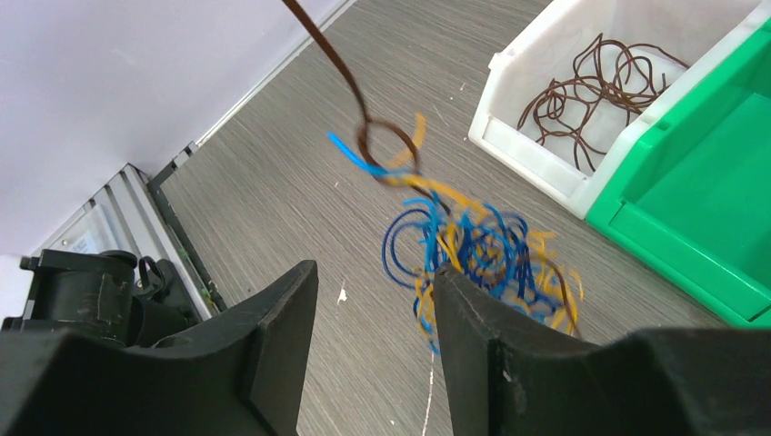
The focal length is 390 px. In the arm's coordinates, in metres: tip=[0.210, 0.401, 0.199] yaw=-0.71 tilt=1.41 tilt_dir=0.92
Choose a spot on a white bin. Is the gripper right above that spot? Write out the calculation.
White bin: at (699, 29)
Spot straight below the gripper: (462, 358)
Error right in the picture ~ 0.213 m
Error up in the picture ~ 0.215 m
Picture right, in the arm's axes = (cos(yaw), sin(yaw)) = (cos(-0.71), sin(-0.71)) = (0.758, -0.652)
Picture up, in the arm's axes = (-sin(yaw), cos(yaw)) = (0.652, 0.758)
Move = error right * picture right + error up * picture up = 0.213 * (0.758, -0.652) + 0.215 * (0.652, 0.758) = (0.302, 0.024) m
New position = tip + move = (0.210, 0.401) + (0.302, 0.024) = (0.512, 0.425) m
Length of the move = sqrt(0.302**2 + 0.024**2) = 0.303 m
Lined up (within 0.02 m)? 0.303 >= 0.02, so no
